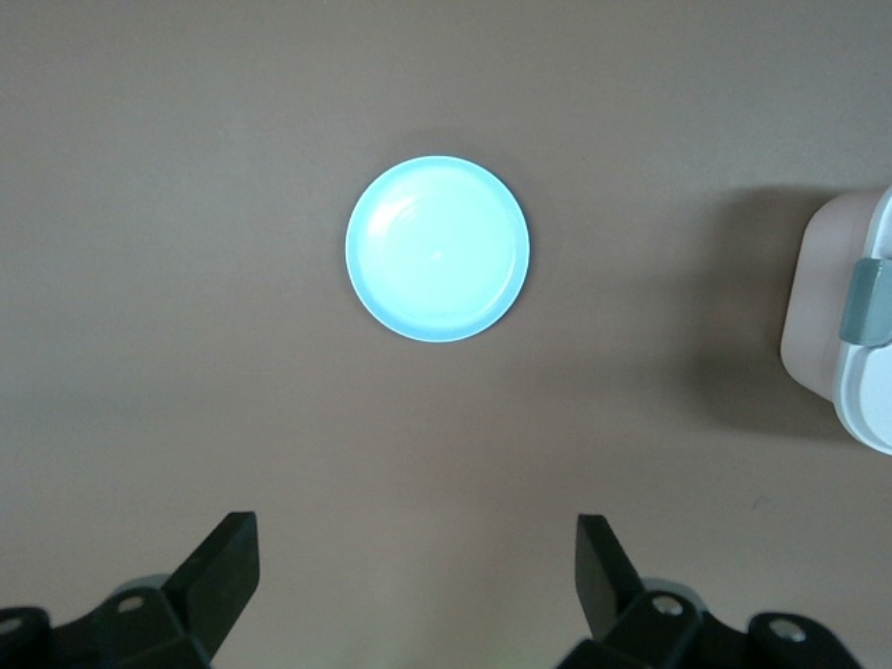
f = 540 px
Seen from the hand camera, aiming at the light blue plate @ 438,237 calls for a shift up.
Along the gripper's pointing direction, the light blue plate @ 438,237 lies ahead of the fingertips by 402 millimetres.
